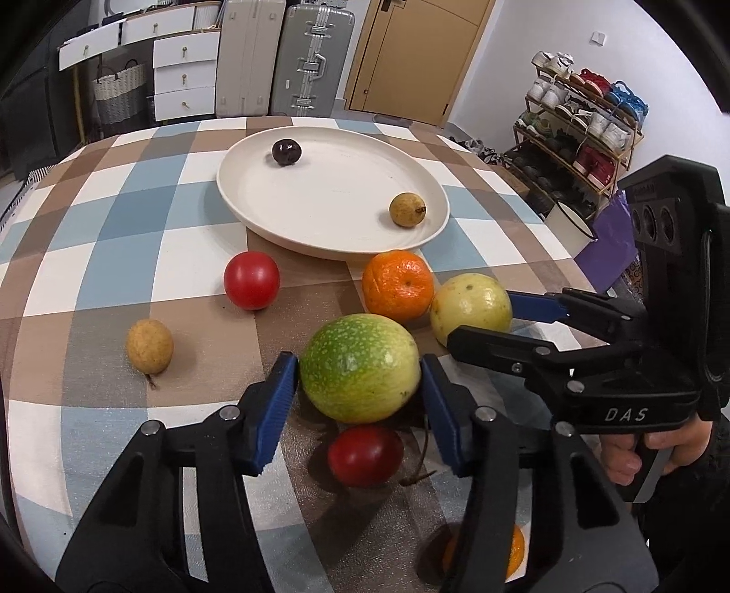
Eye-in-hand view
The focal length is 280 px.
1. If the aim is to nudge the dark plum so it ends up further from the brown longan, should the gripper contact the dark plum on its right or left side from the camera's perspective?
Right.
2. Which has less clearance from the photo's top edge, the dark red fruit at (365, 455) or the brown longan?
The brown longan.
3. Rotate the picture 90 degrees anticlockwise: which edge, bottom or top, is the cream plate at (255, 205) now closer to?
Bottom.
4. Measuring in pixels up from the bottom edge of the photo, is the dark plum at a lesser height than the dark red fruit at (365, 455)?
No.
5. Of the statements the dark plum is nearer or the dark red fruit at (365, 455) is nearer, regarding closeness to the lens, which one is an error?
The dark plum is nearer.
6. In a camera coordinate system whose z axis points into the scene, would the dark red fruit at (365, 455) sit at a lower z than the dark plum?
Yes.
